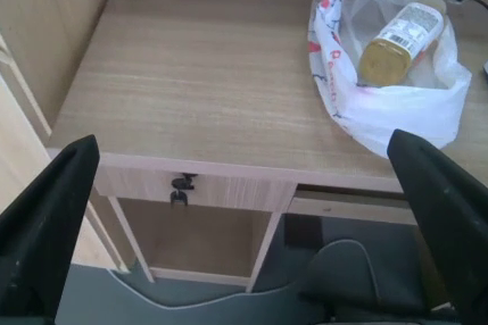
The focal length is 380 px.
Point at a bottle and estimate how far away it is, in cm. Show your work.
Pixel: (415, 27)
Edge pixels: (386, 26), (419, 53)
Apparent span = sqrt((419 - 386)**2 + (53 - 26)**2) = 43 px
True span ~ 5.6 cm
Depth = focal length * true span / apparent span = 380 * 5.6 / 43 = 49.5 cm
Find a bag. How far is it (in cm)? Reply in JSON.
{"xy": [418, 107], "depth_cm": 40.2}
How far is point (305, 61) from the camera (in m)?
0.56
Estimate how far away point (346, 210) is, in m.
0.56
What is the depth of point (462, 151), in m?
0.47
